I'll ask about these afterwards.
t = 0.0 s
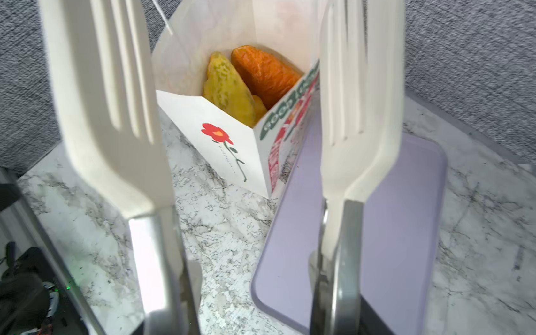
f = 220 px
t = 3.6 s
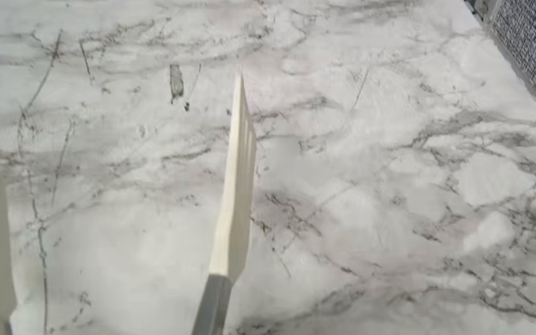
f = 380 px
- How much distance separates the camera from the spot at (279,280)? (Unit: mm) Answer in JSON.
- {"value_mm": 199}
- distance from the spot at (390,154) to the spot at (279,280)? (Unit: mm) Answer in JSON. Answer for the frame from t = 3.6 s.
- {"value_mm": 113}
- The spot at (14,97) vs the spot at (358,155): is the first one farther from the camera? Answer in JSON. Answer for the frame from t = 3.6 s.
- {"value": true}
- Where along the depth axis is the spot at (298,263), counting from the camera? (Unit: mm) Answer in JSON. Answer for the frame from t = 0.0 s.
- {"value_mm": 385}
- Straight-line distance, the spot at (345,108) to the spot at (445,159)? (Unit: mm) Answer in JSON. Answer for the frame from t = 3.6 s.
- {"value_mm": 82}
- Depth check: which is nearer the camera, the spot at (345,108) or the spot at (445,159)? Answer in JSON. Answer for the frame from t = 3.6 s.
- {"value": "spot at (445,159)"}
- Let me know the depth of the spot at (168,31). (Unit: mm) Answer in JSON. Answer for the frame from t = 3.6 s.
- {"value_mm": 359}
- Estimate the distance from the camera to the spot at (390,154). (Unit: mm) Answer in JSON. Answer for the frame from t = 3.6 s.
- {"value_mm": 252}
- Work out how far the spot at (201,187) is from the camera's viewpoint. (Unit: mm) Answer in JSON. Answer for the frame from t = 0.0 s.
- {"value_mm": 436}
